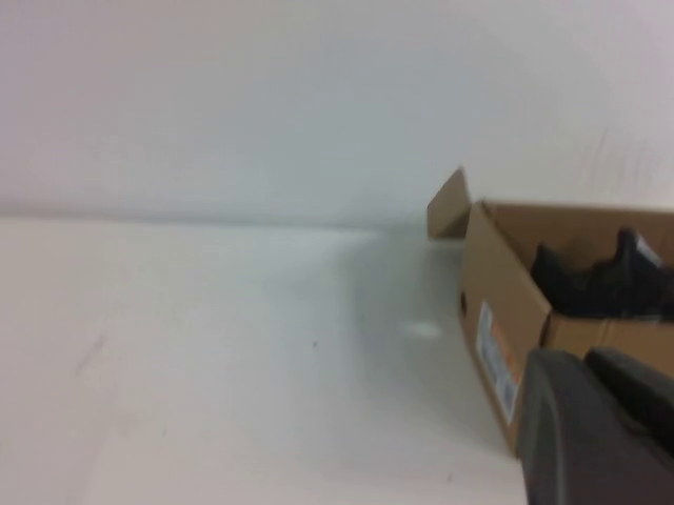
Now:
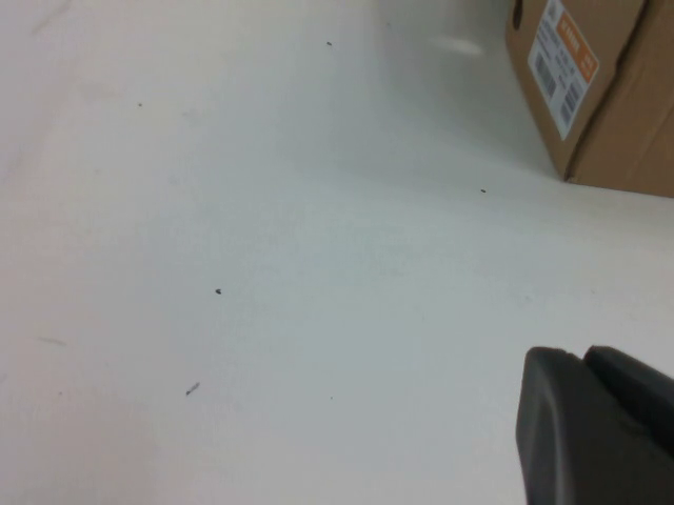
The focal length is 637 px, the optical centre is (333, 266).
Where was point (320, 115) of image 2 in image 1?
[313, 420]
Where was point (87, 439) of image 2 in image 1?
out of view
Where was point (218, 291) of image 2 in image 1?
out of view
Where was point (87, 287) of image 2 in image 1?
out of view
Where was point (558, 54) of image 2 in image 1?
[494, 351]
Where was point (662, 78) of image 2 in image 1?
hidden
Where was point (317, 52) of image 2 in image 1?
[307, 355]
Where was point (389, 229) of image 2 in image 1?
out of view
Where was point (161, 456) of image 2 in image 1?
out of view
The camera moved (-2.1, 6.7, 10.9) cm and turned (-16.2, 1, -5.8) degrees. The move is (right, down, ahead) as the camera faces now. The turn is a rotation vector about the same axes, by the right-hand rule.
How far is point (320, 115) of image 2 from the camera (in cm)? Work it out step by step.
Same point in image 1: (313, 420)
Lens distortion: small
Corrected for the turn = (313, 420) rotated by (16.2, -1, 5.8) degrees = (296, 234)
Shift in y = 234 − 115 = 119 px
Pixels from centre = 234 − 266 = -32 px
Depth = (focal length × move down − pixels from centre × move ahead) / shift = (637 × 6.7 − (-32) × 10.9) / 119 = (4267.9 − (-348.8)) / 119 = 4616.7 / 119 = 38.8 cm
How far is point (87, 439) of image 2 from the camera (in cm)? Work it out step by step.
Same point in image 1: out of view, so can't triangulate
Depth by eye ≈ 21.6 cm
